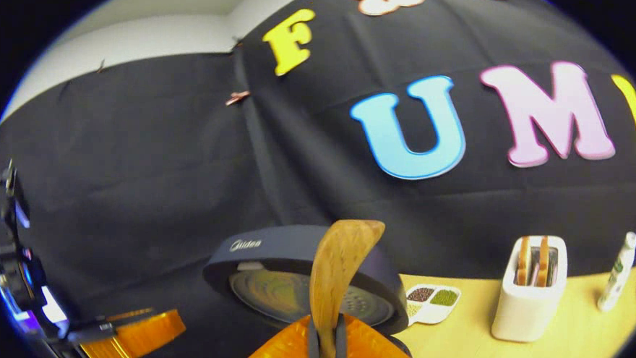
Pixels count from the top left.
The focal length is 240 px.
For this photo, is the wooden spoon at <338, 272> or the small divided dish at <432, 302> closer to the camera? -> the wooden spoon
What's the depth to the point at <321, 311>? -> around 10.4 centimetres
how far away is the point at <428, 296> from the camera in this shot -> around 47.7 centimetres
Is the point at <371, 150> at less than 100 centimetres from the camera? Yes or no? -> yes
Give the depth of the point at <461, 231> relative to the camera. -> around 58.6 centimetres
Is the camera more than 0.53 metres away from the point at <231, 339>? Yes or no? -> yes
